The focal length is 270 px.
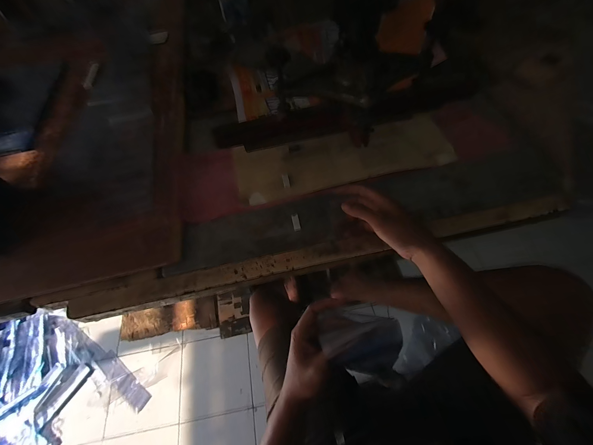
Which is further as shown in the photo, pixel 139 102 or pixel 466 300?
pixel 139 102

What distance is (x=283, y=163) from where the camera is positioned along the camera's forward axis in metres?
0.552

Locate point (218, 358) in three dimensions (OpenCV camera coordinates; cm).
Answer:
(-34.9, 60.9, 119.2)

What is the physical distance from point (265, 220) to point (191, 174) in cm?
19.9

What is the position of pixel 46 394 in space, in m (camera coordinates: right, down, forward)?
(-1.098, 0.755, 1.167)

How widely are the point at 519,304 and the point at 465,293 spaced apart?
381mm

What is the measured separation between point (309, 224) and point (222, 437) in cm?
107.5

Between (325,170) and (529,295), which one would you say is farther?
(529,295)

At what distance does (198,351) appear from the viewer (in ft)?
4.017

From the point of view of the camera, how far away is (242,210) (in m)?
0.501

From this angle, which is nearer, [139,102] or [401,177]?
[401,177]

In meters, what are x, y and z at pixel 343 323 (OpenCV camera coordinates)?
(0.064, 0.138, 0.364)

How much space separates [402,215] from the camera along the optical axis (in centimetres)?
39.2

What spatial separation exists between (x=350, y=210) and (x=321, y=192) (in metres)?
0.112

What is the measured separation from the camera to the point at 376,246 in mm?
447

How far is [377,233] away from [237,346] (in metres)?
1.058

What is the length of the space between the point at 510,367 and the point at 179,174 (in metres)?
0.633

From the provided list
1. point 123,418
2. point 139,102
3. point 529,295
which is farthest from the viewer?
point 123,418

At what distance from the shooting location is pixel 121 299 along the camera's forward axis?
43.5 centimetres

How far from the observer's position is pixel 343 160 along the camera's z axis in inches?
21.33

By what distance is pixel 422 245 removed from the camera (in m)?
0.378

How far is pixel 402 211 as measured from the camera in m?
0.395

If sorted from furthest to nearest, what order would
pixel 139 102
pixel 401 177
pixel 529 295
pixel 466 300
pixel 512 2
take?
pixel 512 2
pixel 139 102
pixel 529 295
pixel 401 177
pixel 466 300
